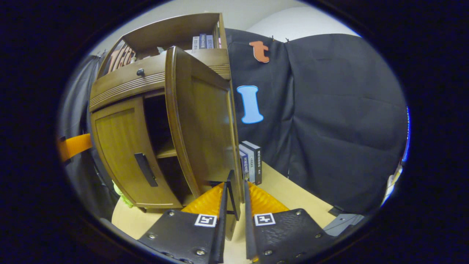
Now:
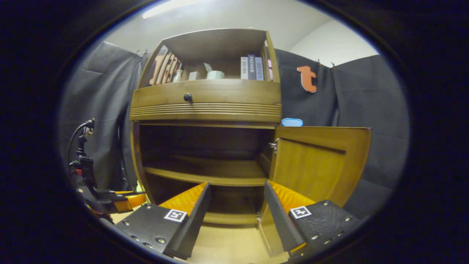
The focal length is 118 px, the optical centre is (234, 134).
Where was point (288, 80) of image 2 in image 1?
[241, 53]
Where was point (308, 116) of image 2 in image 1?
[263, 82]
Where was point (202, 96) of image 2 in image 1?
[153, 68]
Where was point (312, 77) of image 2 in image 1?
[264, 50]
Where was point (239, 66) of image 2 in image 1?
[190, 45]
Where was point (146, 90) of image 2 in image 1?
[102, 78]
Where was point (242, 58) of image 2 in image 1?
[194, 38]
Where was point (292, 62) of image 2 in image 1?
[245, 38]
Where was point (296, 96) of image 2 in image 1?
[249, 66]
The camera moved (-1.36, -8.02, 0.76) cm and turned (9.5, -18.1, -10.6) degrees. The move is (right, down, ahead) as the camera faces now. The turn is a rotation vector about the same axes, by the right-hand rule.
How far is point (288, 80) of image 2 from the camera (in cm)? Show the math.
In image 1: (241, 53)
Lens distortion: too large to triangulate
Depth by eye ≈ 74.4 cm
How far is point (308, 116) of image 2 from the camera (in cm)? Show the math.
In image 1: (263, 82)
Lens distortion: too large to triangulate
Depth by eye ≈ 70.9 cm
